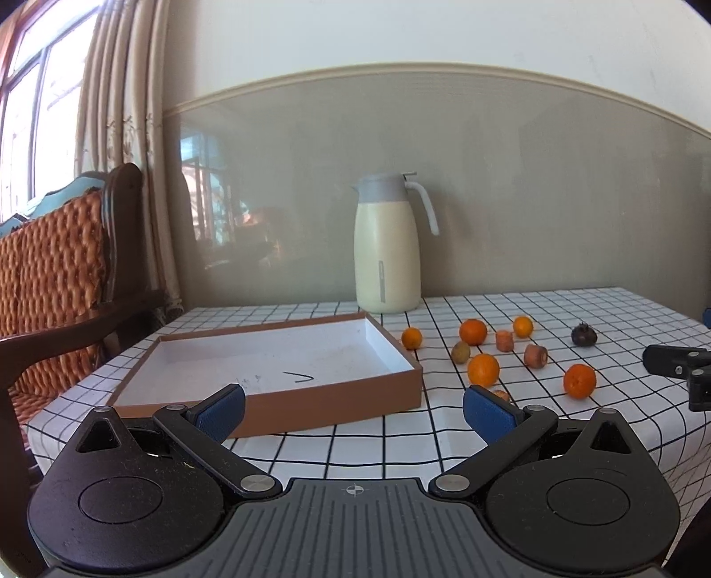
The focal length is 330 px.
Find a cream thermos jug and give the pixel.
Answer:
(387, 248)

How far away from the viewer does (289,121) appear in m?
0.702

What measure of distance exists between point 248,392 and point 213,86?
80.8cm

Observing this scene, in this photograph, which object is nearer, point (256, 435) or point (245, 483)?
point (245, 483)

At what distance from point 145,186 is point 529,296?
1.001 meters

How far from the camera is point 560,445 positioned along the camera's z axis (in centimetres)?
7.8

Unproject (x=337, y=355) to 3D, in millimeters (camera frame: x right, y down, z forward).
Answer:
(-24, 70, 476)

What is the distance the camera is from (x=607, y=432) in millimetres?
71

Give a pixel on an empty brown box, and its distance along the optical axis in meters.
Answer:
[267, 407], 0.295 meters

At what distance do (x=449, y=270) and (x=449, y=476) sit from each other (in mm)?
741

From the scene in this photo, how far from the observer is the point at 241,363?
1.519ft

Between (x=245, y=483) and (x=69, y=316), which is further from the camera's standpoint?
(x=69, y=316)

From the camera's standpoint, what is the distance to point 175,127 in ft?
2.353

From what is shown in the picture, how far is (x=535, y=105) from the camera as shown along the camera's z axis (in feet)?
2.076

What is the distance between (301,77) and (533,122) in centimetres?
58.4

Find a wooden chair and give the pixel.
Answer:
[57, 285]

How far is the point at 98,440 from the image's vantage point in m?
0.068

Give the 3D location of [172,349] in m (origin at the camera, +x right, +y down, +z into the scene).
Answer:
(-0.283, 0.066, 0.458)

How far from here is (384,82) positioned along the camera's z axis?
658 millimetres
